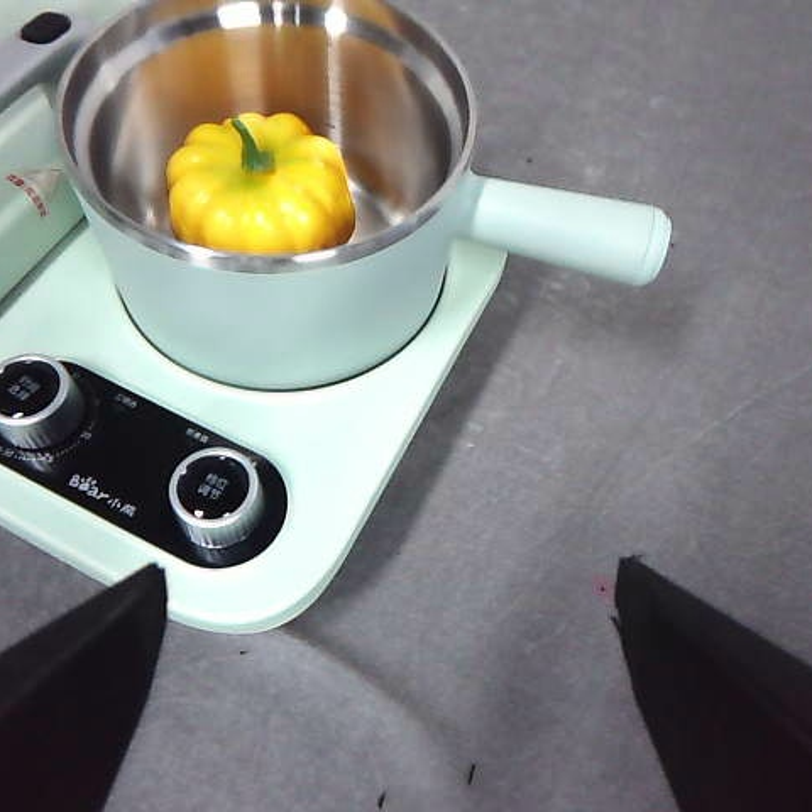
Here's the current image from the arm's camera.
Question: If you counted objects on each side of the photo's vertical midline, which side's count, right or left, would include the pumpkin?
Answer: Left.

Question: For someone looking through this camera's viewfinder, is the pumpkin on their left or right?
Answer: Left.

